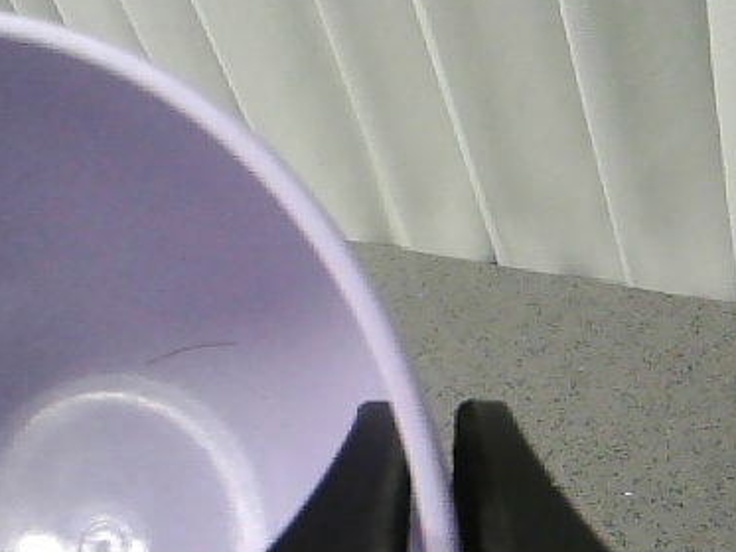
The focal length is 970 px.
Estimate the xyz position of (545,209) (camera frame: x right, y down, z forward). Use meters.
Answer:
(0.151, -0.057, 0.834)

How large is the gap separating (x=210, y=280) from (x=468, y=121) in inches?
26.93

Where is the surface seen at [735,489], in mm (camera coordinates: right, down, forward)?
(223, 130, 597)

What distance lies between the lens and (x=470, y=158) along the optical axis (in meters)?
0.85

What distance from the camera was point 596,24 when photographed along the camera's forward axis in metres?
0.68

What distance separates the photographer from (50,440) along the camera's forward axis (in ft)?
0.60

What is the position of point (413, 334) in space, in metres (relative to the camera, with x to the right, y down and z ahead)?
(0.038, 0.049, 0.836)

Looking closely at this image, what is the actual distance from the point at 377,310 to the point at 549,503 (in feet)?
0.10

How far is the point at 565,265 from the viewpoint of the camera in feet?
2.76

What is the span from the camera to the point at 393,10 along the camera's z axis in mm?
787

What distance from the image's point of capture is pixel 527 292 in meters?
0.83

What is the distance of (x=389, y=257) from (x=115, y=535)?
78.2 cm

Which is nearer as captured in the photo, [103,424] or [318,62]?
[103,424]

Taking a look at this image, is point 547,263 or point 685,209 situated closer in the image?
point 685,209

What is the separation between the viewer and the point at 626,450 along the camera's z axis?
0.65 m

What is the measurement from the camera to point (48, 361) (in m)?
0.18

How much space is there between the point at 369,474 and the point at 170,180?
2.62 inches

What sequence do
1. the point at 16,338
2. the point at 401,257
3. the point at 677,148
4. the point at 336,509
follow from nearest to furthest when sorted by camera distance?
1. the point at 336,509
2. the point at 16,338
3. the point at 677,148
4. the point at 401,257

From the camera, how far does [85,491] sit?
0.590 ft

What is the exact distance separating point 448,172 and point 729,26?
0.32 metres

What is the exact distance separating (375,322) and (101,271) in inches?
2.85

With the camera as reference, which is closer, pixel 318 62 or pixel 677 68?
pixel 677 68

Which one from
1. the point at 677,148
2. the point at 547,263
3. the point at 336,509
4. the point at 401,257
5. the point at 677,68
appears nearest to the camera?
the point at 336,509
